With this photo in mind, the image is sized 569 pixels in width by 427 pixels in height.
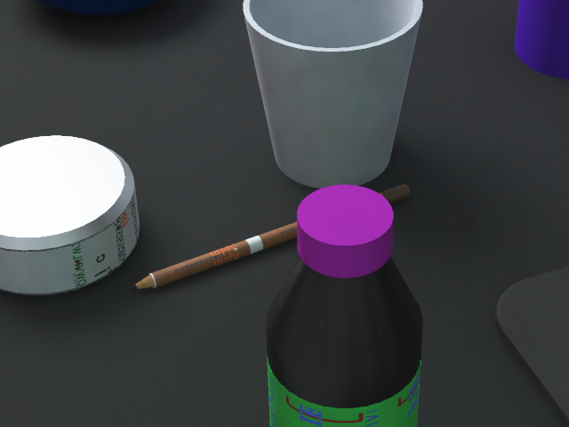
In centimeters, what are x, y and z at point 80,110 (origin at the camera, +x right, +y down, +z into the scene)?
(-11.2, -5.6, 71.1)

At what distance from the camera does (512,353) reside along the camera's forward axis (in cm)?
55.6

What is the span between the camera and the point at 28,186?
60.2 centimetres

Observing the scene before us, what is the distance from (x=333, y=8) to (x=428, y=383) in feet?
0.700

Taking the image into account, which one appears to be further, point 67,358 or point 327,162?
point 327,162

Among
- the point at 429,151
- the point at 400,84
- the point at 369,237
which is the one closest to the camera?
the point at 369,237

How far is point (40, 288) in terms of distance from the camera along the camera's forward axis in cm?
58.7

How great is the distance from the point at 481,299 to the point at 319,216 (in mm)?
204

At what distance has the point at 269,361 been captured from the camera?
0.433 metres

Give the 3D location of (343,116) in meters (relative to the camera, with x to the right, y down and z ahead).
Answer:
(0.028, -0.046, 0.615)

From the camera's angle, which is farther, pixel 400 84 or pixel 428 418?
pixel 400 84

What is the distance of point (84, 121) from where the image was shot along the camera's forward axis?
0.703 metres

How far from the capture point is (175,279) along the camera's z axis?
59.8cm

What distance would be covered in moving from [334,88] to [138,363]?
156mm

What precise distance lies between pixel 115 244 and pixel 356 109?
13.0cm

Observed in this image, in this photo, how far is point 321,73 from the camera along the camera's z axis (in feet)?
1.953

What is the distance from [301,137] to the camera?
0.630 meters

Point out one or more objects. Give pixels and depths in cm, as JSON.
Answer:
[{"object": "pen", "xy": [241, 249], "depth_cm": 60.8}, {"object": "bottle", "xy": [344, 320], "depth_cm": 40.6}]
